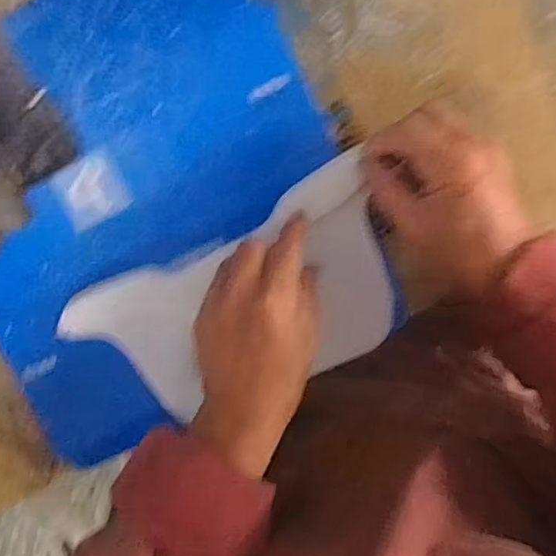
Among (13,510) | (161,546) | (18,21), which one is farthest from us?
(13,510)

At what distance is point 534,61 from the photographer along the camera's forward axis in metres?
0.417

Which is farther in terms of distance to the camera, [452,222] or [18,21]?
[18,21]

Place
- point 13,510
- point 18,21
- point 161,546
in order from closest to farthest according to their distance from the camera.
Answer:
1. point 161,546
2. point 18,21
3. point 13,510

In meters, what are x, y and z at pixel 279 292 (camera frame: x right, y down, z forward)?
(0.001, 0.009, 0.360)

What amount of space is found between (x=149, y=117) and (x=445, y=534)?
337mm

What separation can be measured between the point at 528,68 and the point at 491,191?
13.8cm

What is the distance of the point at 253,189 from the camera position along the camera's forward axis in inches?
16.67

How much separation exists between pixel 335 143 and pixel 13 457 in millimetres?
357

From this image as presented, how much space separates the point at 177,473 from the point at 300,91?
274 millimetres

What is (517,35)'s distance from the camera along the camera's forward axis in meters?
0.412

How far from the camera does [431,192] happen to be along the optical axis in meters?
0.351

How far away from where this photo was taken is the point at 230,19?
1.314 feet

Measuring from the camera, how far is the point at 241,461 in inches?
13.52

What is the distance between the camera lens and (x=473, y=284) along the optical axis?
0.343 metres

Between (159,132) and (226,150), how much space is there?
0.050 m

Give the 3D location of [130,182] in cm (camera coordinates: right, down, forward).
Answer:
(-11.0, -7.1, 41.6)

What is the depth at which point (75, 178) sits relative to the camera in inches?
16.22

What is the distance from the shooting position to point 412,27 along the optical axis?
0.403 m

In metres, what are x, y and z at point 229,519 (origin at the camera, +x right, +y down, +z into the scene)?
(-0.029, 0.144, 0.334)

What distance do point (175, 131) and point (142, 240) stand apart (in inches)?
3.33

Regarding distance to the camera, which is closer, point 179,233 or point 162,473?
point 162,473

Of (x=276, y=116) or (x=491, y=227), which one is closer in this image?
(x=491, y=227)
